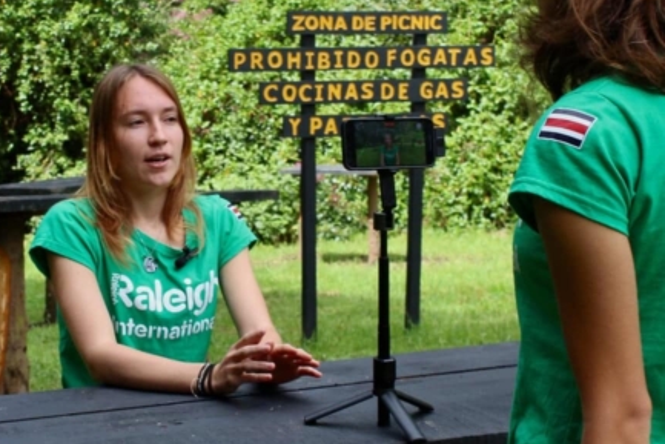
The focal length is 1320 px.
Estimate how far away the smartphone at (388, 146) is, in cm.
234.2
